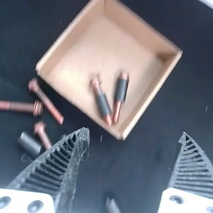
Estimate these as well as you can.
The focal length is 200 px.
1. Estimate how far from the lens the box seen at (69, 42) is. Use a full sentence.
From where the picture was taken, the box seen at (69, 42) is about 29.9 centimetres away.
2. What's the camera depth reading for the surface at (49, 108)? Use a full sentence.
Looking through the camera, the surface at (49, 108) is about 30.2 centimetres away.
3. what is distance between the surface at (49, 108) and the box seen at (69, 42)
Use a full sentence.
Measured in 3D, the distance from the surface at (49, 108) to the box seen at (69, 42) is 10.4 centimetres.
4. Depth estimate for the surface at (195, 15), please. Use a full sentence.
The distance from the camera to the surface at (195, 15) is 35.8 centimetres.
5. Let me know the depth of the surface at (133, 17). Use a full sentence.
The depth of the surface at (133, 17) is 30.2 centimetres.
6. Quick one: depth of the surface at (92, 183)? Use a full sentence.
As far as I can tell, the surface at (92, 183) is 30.6 centimetres from the camera.
